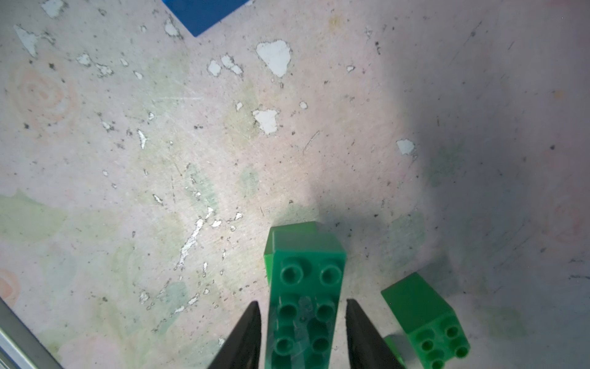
Question: Tell me: right or left, which direction moves the gripper away from the square green brick at (424, 317)?
Answer: left

Question: Imagine someone sliding the square green brick at (424, 317) over to the long green brick at (305, 266). Right or left, in the image?
Answer: left

Question: To be at the long green brick at (305, 266), must the square green brick at (424, 317) go farther from the camera or closer to it?
Answer: closer

Question: If the goal is to close the gap to the long green brick at (305, 266), should the gripper travel up or down in the image?
Answer: up

